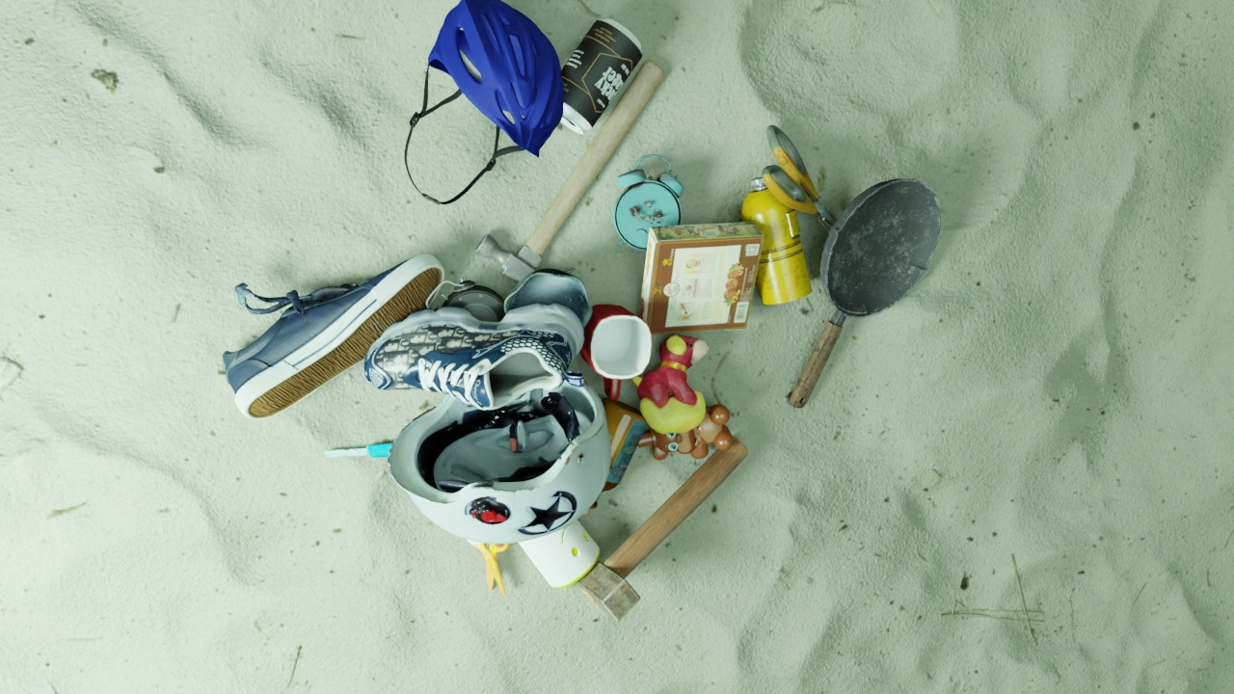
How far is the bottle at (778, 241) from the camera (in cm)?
118.1
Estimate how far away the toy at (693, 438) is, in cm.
121.0
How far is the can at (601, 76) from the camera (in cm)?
109.1
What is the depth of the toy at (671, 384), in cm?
117.5
